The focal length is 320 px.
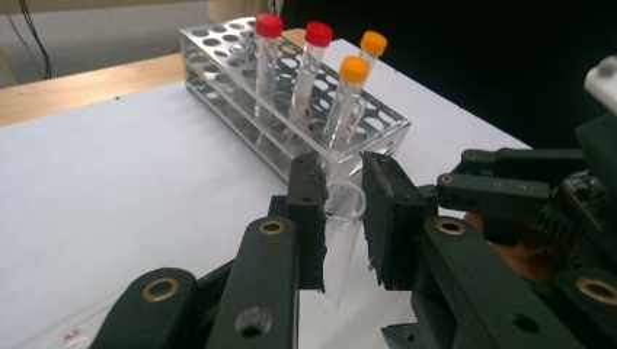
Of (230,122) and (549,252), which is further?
(230,122)

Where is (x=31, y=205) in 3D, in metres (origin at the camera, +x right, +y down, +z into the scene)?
(-0.214, 0.025, 0.242)

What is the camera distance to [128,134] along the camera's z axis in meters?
0.314

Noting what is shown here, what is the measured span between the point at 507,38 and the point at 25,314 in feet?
3.447

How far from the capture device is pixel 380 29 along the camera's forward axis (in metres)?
1.123

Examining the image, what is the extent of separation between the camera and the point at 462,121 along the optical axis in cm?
45.3

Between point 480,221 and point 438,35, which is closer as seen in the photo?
point 480,221

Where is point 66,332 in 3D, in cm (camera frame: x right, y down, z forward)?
(-14.6, 9.7, 19.0)

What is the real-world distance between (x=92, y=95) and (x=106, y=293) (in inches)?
10.61

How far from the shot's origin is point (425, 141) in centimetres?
40.0

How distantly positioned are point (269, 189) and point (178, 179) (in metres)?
0.084

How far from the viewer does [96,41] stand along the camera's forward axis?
5.521 ft

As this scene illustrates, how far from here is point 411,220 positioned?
7.6cm

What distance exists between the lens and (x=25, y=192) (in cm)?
24.9

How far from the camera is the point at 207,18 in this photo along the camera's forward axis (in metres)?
2.125

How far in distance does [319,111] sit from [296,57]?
95mm

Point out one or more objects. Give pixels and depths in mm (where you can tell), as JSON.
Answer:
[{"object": "clear uncapped tube", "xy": [342, 240]}, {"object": "metal-look rack", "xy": [291, 118], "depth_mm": 262}]
